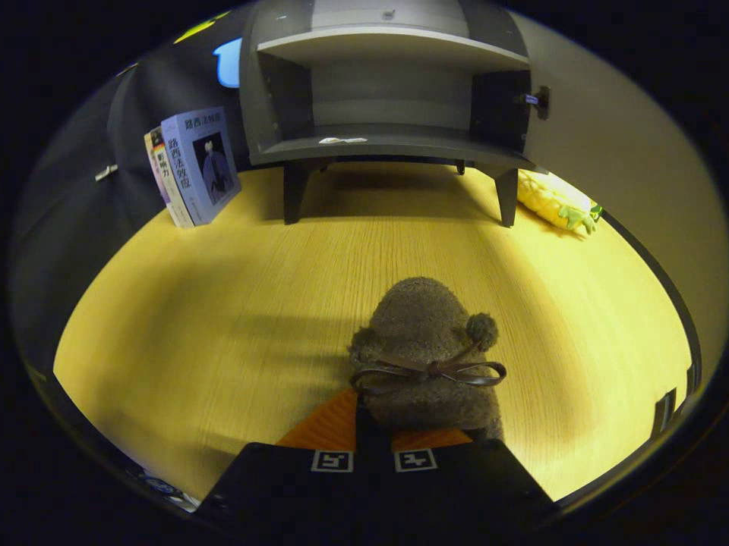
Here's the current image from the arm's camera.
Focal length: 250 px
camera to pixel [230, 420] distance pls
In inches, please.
6.0 inches
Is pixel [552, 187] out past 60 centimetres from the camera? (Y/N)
N
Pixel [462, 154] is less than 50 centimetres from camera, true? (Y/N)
Y
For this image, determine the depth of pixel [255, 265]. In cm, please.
29.4 centimetres
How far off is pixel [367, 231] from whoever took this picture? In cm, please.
33.0 centimetres
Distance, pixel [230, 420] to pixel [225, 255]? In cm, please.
24.7 centimetres
